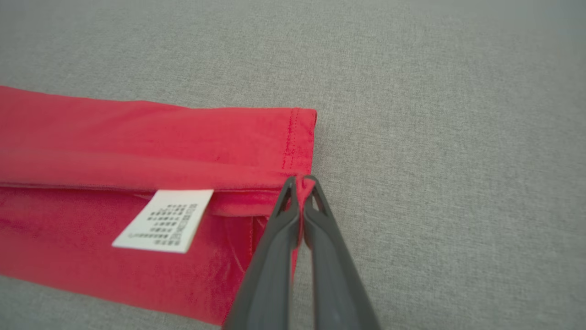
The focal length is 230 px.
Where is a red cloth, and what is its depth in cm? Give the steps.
Pixel: (202, 141)
Edge pixels: (143, 307), (157, 104)
Apparent size = √((157 − 143)² + (307 − 104)²) = 203 px
Actual size ≈ 14.1 cm
Distance = focal length × actual size ÷ apparent size = 230 × 14.1 ÷ 203 = 16.0 cm
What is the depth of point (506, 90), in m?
0.20
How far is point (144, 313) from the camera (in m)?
0.13
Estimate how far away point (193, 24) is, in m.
0.24
